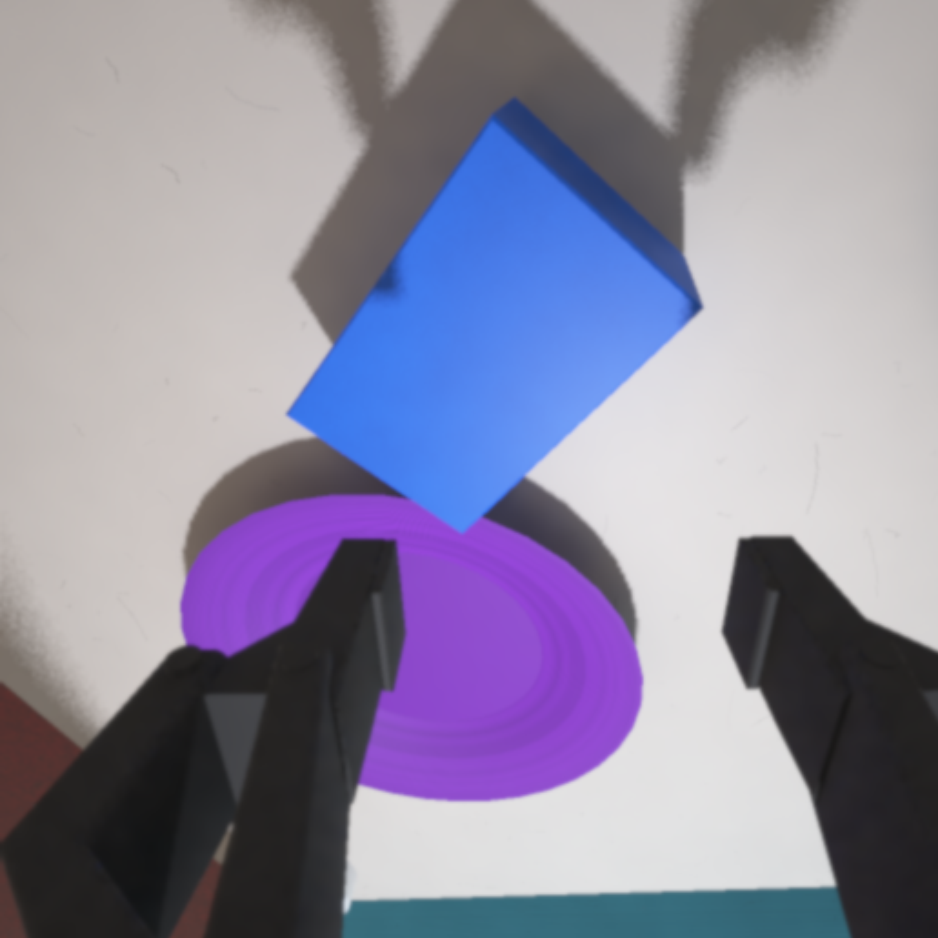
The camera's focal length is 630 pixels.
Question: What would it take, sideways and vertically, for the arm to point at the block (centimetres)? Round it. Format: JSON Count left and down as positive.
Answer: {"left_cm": 1, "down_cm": -3}

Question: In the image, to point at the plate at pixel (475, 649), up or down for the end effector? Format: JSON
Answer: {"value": "down"}

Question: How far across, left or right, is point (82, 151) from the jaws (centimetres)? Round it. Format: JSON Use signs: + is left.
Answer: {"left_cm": 13}

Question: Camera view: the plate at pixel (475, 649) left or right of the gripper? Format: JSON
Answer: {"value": "left"}

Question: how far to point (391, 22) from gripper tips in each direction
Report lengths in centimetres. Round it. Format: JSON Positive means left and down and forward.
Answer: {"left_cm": 4, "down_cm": -10, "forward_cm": 9}

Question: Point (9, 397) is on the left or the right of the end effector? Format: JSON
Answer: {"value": "left"}

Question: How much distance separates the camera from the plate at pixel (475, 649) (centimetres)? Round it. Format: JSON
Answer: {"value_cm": 28}

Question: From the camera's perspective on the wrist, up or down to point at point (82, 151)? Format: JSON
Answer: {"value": "up"}

